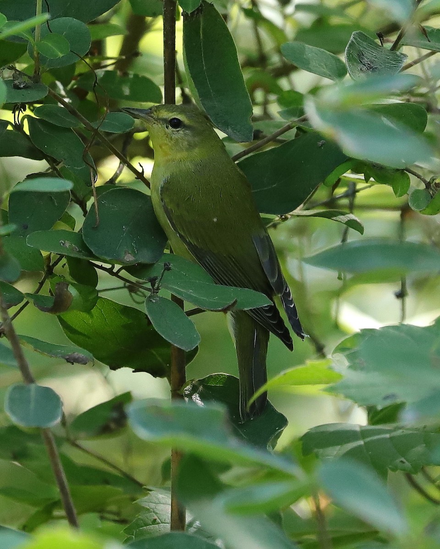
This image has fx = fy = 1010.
What's the overall length of the dark green leaf at [118, 337] in cm?
Answer:
4.8 cm
How far from the brown branch at [99, 135] is the dark green leaf at [118, 337] in cm?
Answer:
7.1 cm
